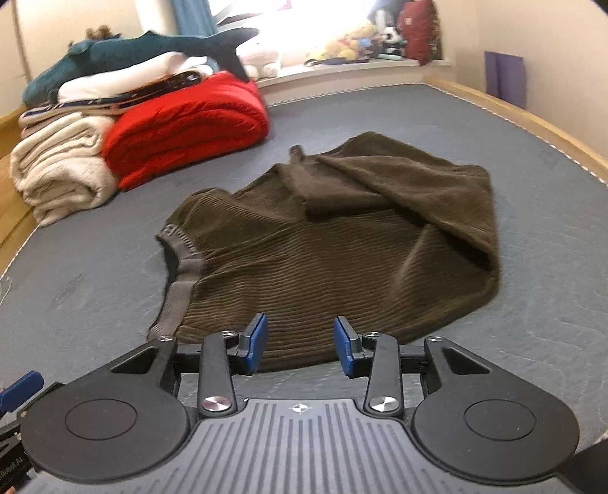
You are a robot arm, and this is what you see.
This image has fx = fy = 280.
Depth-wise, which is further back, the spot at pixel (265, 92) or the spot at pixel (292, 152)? spot at pixel (265, 92)
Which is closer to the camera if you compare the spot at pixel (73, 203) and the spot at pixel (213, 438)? spot at pixel (213, 438)
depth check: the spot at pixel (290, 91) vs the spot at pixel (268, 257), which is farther spot at pixel (290, 91)
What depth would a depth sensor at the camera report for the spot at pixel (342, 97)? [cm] 122.7
